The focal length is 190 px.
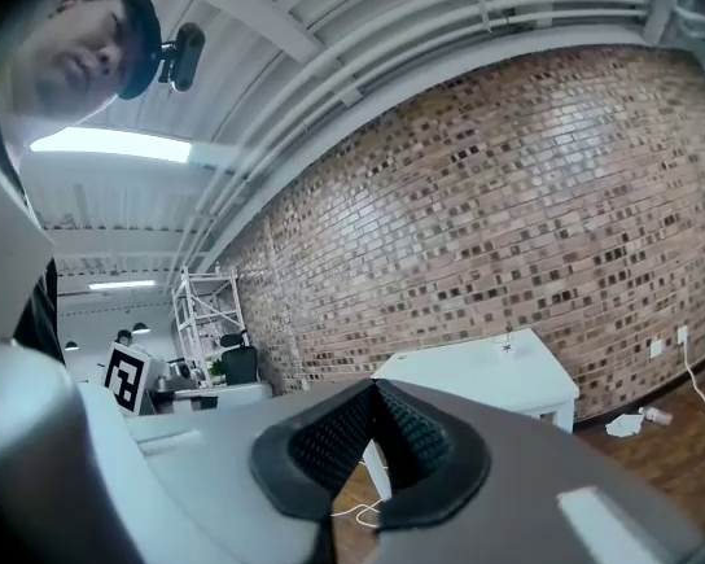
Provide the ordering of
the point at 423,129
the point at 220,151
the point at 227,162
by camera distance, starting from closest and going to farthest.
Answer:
1. the point at 423,129
2. the point at 220,151
3. the point at 227,162

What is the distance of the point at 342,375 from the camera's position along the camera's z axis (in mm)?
1460

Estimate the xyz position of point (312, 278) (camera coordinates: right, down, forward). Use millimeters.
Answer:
(-318, -32, 1573)

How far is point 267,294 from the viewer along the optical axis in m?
1.96

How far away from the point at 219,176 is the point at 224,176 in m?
0.48

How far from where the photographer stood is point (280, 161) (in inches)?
69.42

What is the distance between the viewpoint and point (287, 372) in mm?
1882

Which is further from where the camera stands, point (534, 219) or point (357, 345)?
point (357, 345)

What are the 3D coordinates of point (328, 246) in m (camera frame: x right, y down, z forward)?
(-0.181, -0.262, 1.461)

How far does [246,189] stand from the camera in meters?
2.03

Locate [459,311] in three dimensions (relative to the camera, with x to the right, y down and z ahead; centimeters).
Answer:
(58.1, 16.4, 96.4)

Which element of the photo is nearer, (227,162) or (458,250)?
(458,250)

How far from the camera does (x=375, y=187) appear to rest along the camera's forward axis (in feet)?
3.99

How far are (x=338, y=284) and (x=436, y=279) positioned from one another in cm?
69.0

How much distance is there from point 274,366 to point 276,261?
114.0 cm

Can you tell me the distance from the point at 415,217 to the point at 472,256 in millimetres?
396

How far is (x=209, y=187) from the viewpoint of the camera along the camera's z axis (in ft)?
5.36

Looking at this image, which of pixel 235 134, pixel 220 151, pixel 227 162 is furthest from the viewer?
pixel 235 134

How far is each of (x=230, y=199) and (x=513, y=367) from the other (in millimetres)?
2640

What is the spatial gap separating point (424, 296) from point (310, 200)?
1.18 metres

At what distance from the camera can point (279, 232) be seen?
5.932ft

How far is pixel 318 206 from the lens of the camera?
59.41 inches

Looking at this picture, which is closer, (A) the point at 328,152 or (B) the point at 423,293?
(B) the point at 423,293
